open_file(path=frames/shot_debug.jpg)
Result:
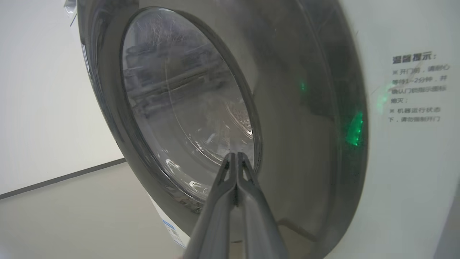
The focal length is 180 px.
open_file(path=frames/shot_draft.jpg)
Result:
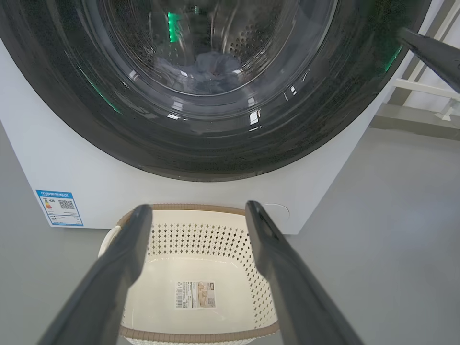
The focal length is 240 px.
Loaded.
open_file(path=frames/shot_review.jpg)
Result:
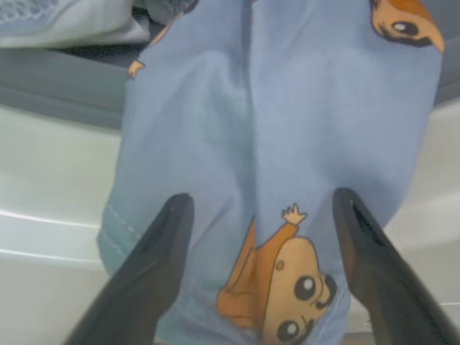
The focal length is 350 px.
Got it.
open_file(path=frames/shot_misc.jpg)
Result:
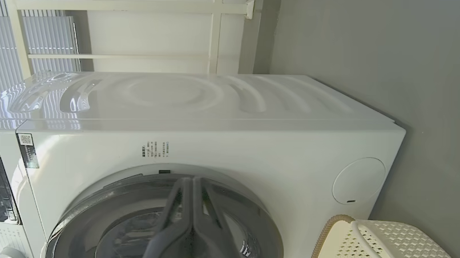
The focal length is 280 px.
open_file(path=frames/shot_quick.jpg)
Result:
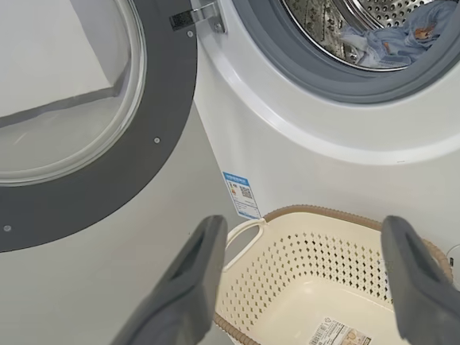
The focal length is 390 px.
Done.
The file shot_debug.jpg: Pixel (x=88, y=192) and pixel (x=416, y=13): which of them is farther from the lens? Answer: Pixel (x=88, y=192)
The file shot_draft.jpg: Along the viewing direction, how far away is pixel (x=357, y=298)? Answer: 21.0 inches
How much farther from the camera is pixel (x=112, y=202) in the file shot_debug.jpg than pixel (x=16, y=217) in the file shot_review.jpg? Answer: 32.8 inches
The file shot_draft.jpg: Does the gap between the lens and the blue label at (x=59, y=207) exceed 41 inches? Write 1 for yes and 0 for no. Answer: 0
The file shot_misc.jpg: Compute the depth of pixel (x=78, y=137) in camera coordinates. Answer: 16.2 inches
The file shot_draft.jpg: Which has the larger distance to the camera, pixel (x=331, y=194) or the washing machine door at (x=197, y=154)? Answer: Pixel (x=331, y=194)
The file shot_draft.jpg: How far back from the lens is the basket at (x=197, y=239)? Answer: 19.5 inches
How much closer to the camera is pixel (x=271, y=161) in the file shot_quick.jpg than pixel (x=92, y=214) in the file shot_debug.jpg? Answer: 12.5 inches
